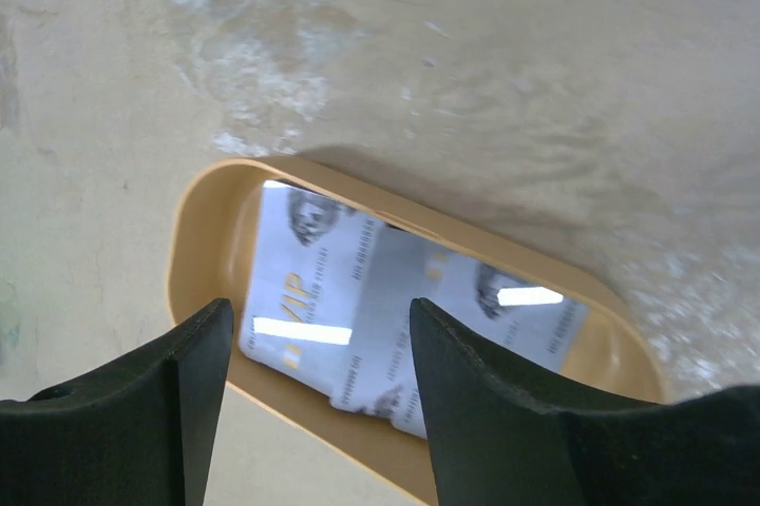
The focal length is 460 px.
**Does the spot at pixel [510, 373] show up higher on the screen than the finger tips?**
no

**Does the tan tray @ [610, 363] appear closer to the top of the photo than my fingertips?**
no

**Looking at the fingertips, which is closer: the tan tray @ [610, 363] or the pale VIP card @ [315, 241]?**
pale VIP card

